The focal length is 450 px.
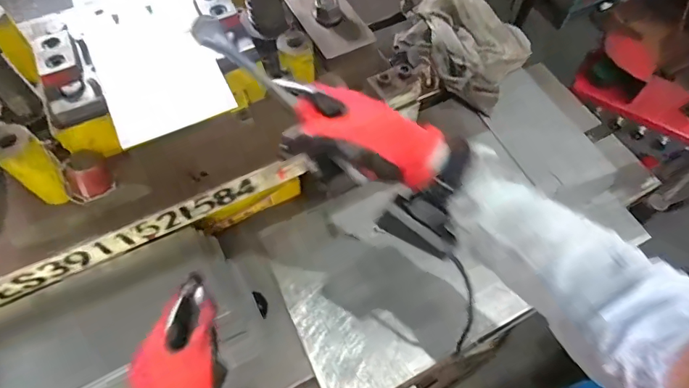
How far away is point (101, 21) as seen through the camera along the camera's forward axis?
53.5cm

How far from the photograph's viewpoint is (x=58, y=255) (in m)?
0.50

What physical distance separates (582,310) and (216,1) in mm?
504

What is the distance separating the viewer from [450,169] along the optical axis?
14.55 inches

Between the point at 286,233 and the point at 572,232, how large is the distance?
378 millimetres

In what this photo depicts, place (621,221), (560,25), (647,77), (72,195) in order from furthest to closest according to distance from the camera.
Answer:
1. (560,25)
2. (647,77)
3. (621,221)
4. (72,195)

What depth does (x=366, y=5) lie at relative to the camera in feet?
3.37

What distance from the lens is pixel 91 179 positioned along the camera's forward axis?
1.691ft

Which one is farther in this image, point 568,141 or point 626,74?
point 626,74

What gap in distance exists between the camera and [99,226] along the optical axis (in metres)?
0.52

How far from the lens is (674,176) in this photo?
1138mm

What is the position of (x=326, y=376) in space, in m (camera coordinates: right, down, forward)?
(-0.021, 0.217, 0.553)

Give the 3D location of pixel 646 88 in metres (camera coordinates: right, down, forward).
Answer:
(0.738, -0.257, 1.066)

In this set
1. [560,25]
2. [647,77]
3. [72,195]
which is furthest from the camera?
[560,25]

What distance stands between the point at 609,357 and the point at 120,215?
496 mm

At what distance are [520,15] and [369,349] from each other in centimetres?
143.1

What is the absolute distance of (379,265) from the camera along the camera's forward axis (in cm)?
63.0

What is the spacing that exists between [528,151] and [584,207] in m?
0.12

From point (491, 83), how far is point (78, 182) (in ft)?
2.03

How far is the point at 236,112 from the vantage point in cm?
56.9

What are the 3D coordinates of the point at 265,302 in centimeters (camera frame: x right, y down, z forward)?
(-10.1, 13.9, 59.7)

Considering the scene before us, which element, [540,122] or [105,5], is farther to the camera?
[540,122]

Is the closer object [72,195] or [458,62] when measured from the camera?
[72,195]
